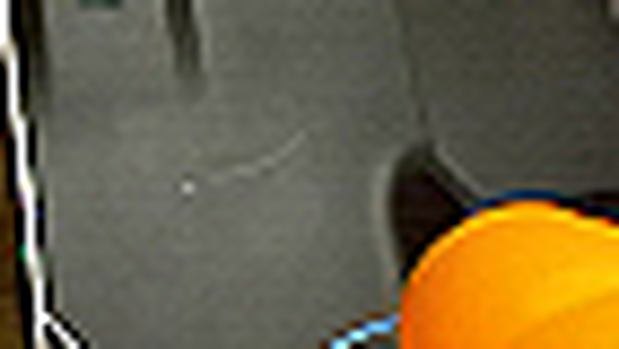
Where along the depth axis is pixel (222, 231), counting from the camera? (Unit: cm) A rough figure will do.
42 cm

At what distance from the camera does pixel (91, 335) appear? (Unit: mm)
387 mm

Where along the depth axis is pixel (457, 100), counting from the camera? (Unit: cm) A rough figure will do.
51 cm

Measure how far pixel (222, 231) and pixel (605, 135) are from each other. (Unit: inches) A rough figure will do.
11 in

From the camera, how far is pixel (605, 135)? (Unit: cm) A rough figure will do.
53 cm

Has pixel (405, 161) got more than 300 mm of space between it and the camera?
yes

